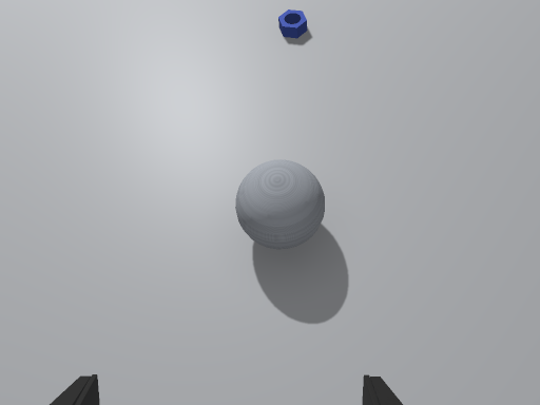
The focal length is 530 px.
point (71, 102) up/down offset (gripper frame) ... 2.5 inches up
the ball at pixel (280, 204) depth value ... 14.3 inches
point (131, 186) depth (from camera) ... 18.0 inches
